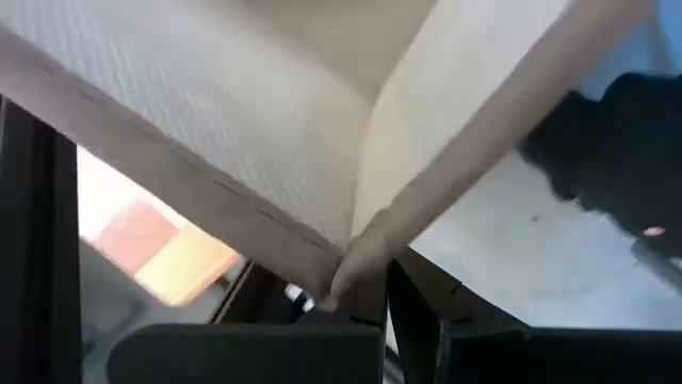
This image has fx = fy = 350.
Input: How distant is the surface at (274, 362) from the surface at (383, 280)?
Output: 4.6 centimeters
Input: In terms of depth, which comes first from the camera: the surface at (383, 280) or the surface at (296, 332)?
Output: the surface at (296, 332)
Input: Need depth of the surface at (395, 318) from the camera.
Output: 8.6 centimeters
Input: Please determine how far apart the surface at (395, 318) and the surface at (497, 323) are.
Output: 3.3 centimeters
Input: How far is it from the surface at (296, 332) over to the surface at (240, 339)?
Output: 0.6 centimeters
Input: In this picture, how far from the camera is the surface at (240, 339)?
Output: 3.4 centimeters
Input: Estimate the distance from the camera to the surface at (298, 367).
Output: 3.5 centimeters
